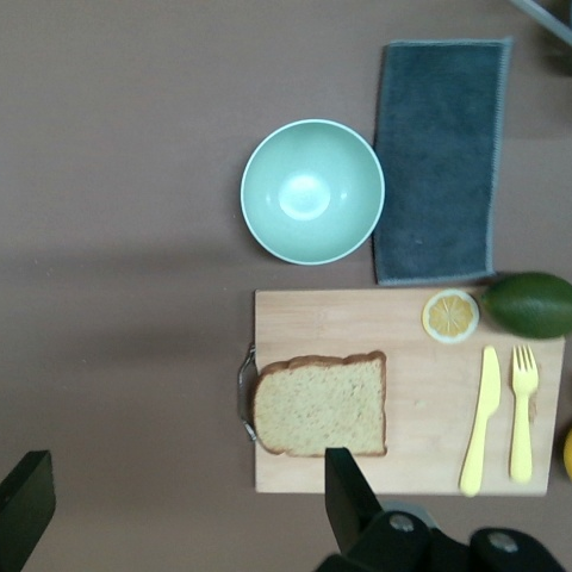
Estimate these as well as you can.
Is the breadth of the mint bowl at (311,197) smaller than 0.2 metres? Yes
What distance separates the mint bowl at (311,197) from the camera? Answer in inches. 18
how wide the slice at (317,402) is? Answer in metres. 0.14
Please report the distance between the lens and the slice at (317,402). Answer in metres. 0.50
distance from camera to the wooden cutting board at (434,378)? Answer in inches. 20
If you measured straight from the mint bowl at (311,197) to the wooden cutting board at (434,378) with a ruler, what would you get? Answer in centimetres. 24
